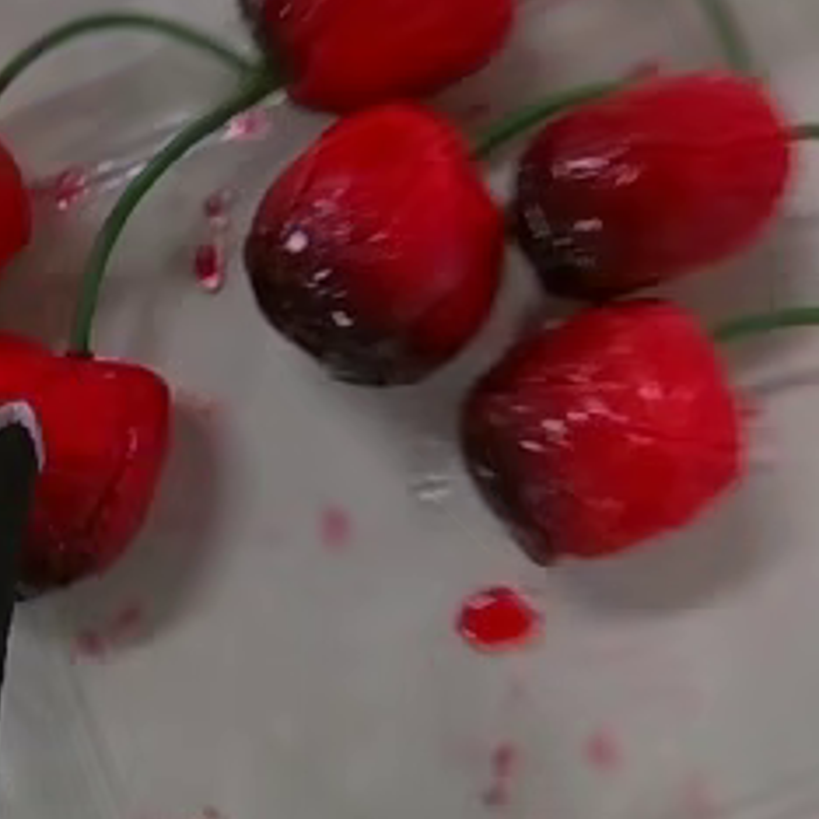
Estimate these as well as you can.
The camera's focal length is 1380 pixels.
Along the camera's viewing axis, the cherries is 0.146 m out.
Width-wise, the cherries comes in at 0.028 m.
